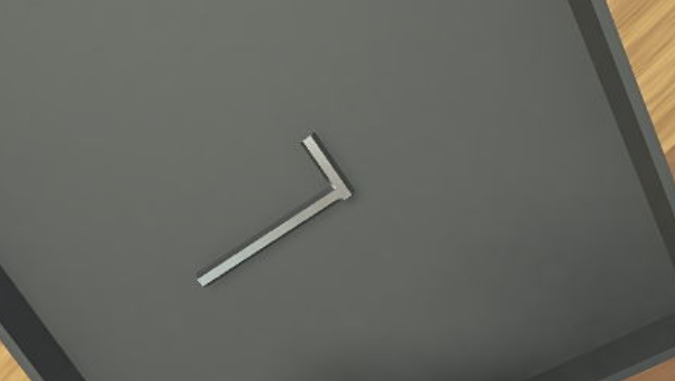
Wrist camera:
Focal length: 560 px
The tray at (178, 81) appears at a camera distance of twenty-three centimetres.
The hex key at (291, 219) sits twenty-three centimetres from the camera.
Relative to the camera, the spot at (11, 27) sits at a depth of twenty-two centimetres.
The photo places the spot at (288, 0) at a depth of twenty-two centimetres.
